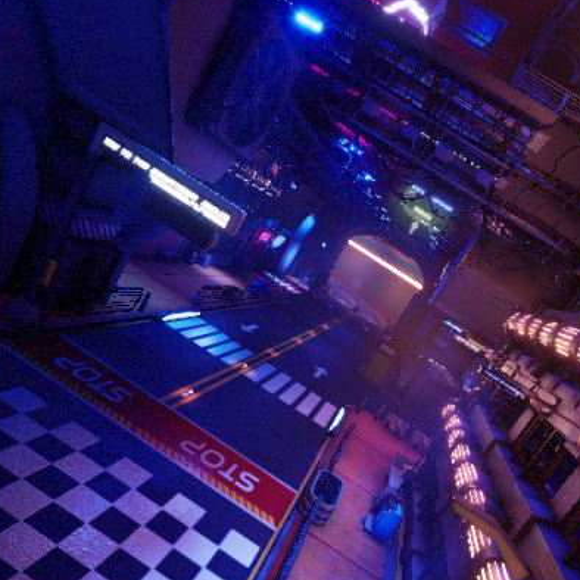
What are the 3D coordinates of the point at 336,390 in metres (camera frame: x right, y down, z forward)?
(3.05, 6.57, 29.40)

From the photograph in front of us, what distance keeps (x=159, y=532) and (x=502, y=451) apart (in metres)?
9.82

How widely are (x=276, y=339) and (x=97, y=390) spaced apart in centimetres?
1794

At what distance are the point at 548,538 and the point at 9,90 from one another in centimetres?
2001

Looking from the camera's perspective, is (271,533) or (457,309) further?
(457,309)

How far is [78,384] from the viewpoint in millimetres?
15738

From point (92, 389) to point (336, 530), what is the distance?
9280mm

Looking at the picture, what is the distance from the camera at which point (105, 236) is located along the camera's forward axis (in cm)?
2124

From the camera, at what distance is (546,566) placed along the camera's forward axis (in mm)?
7543

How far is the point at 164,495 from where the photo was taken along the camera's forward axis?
41.5ft

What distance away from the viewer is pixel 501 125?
26.2 m

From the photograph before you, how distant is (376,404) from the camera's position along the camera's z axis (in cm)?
3134

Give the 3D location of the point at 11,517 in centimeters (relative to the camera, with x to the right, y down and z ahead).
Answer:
(-574, 478, 988)

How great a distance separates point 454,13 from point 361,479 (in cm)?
7147

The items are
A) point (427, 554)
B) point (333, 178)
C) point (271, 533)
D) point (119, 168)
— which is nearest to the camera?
point (271, 533)

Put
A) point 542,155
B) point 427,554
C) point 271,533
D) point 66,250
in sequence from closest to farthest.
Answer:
point 542,155, point 271,533, point 427,554, point 66,250

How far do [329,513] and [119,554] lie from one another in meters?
6.62

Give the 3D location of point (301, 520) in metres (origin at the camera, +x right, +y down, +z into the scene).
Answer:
(0.36, 7.40, 14.21)

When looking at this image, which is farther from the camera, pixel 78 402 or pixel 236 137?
pixel 236 137

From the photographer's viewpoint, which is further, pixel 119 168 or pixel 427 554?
pixel 119 168

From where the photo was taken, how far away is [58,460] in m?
12.1

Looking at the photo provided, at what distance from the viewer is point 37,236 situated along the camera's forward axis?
62.3ft

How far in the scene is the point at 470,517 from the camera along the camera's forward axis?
554 cm
